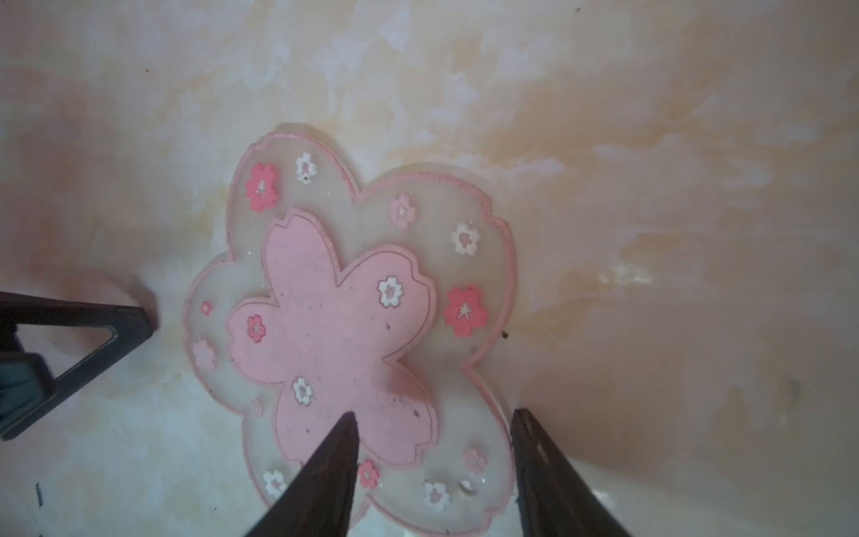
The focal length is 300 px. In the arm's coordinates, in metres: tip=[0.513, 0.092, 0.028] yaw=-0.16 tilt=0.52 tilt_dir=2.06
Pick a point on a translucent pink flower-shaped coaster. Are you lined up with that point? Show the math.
Translucent pink flower-shaped coaster: pixel (343, 320)
Going straight down, the gripper lands at: (441, 408)
Error right in the image ≈ -0.040 m
Error up in the image ≈ 0.026 m
Image right, in the arm's axes = (cos(yaw), sin(yaw)) = (cos(-0.16), sin(-0.16)) = (0.987, -0.159)
Image up, in the arm's axes = (-sin(yaw), cos(yaw)) = (0.159, 0.987)
Move = error right × image right + error up × image up = -0.040 × (0.987, -0.159) + 0.026 × (0.159, 0.987) = (-0.035, 0.032) m
Goal = tip + move = (0.513, 0.092) + (-0.035, 0.032) = (0.478, 0.124) m
Distance to move = √((-0.035)² + 0.032²) = 0.047 m
Lined up (within 0.02 m)? 0.047 ≥ 0.02, so no
